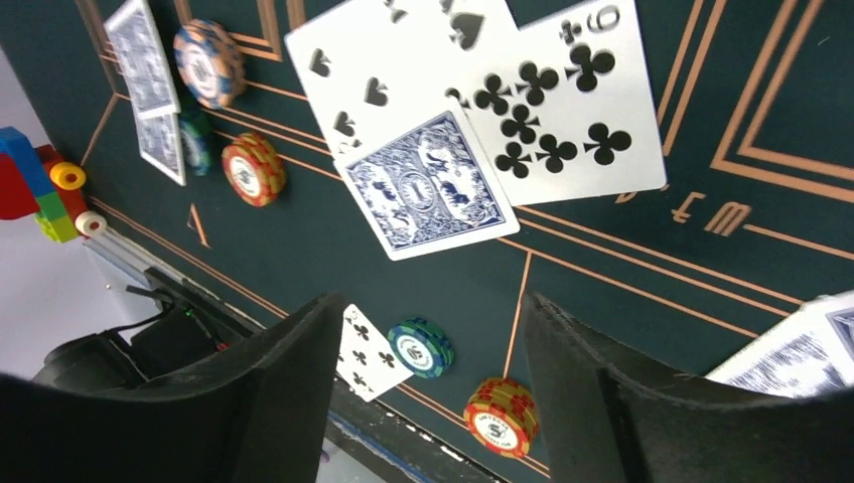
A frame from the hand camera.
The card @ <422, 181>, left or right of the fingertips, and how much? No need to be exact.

My estimate is 4mm to the left.

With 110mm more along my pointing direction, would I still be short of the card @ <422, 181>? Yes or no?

no

